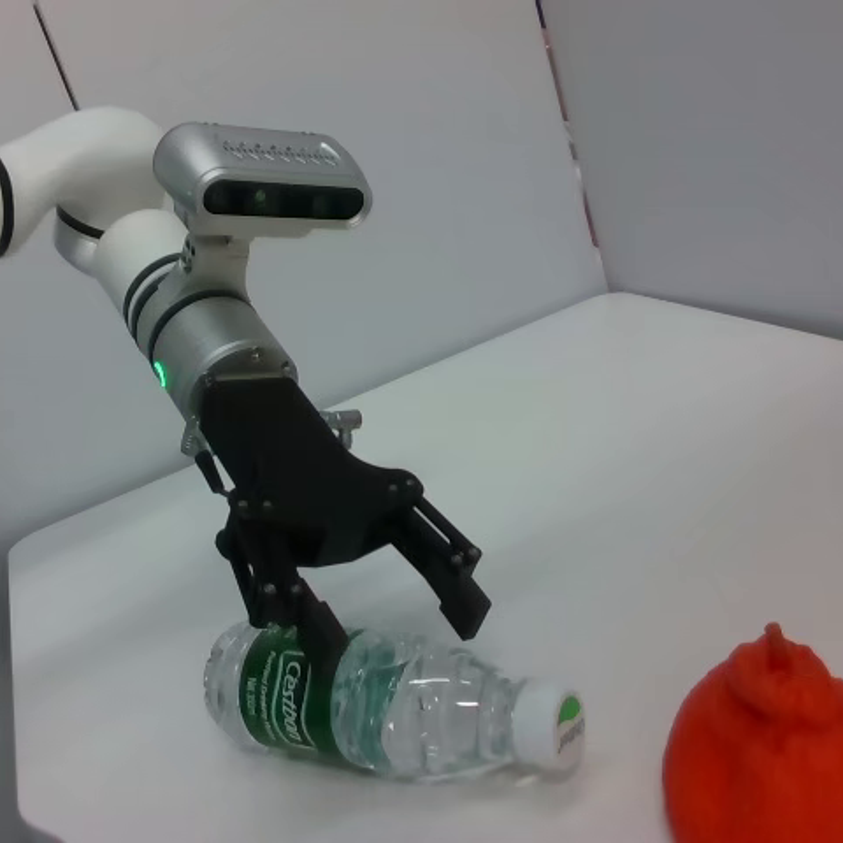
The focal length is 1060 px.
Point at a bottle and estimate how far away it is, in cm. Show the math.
Position in the image: (410, 706)
Opposite edges: (387, 775), (402, 637)
Apparent span = √((402 - 387)² + (775 - 637)²) = 139 px
Actual span ≈ 5.8 cm
Distance = focal length · actual span / apparent span = 1060 · 5.8 / 139 = 44.2 cm
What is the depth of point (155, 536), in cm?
80.6
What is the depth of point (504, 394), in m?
0.845
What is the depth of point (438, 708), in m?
0.440
